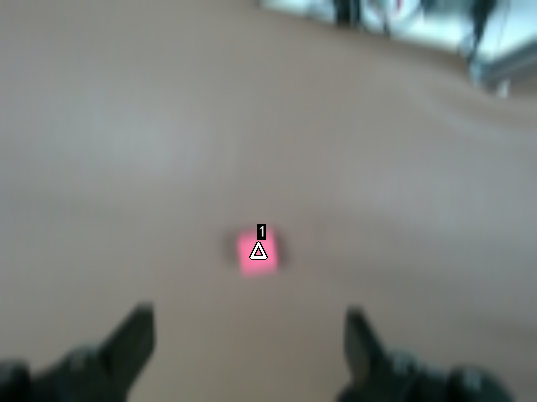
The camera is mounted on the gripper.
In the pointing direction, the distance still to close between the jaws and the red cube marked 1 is 37.8 cm.
